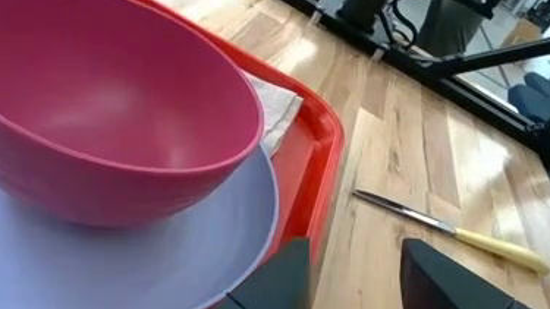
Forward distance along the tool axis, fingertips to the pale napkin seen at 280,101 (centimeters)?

35.6 cm.

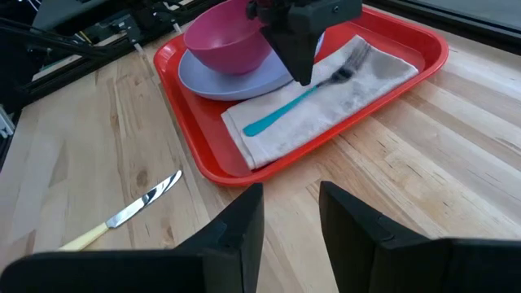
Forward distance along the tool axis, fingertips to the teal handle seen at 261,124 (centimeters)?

23.7 cm.

